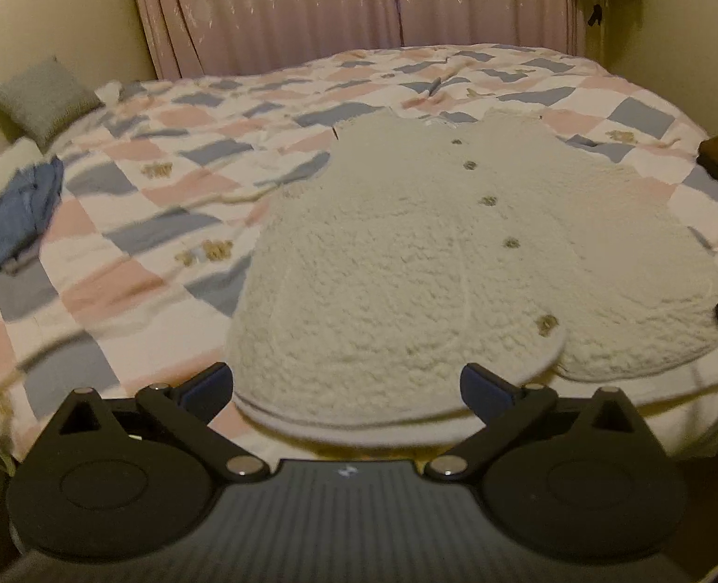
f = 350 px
bed position in the image	x=168, y=170
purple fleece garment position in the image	Not visible.
cream fleece buttoned vest position in the image	x=402, y=283
